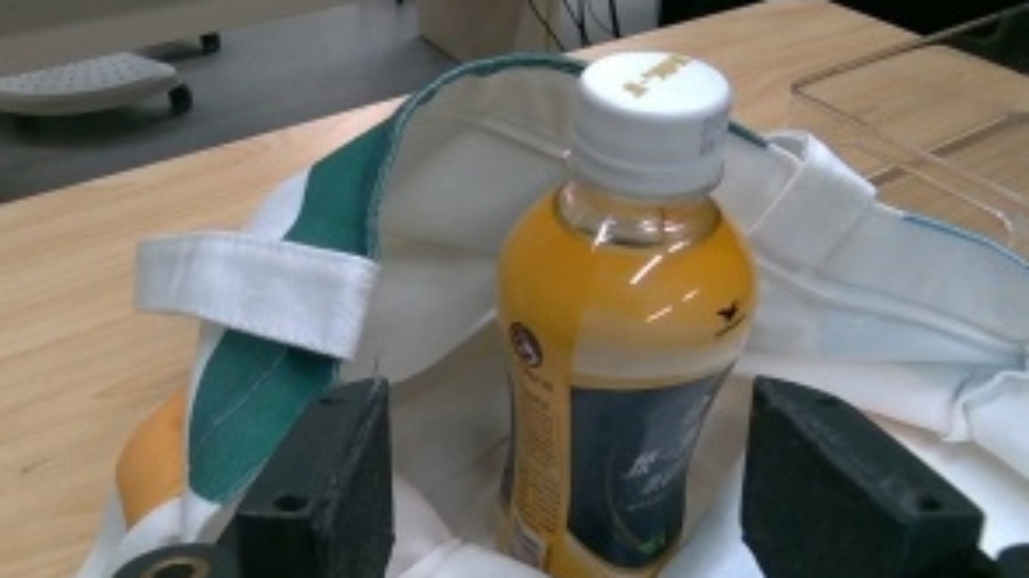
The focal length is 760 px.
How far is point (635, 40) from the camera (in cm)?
58.9
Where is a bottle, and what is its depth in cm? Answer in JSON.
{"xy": [628, 299], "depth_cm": 15.5}
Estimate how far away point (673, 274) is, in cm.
15.5
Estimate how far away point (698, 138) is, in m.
0.140
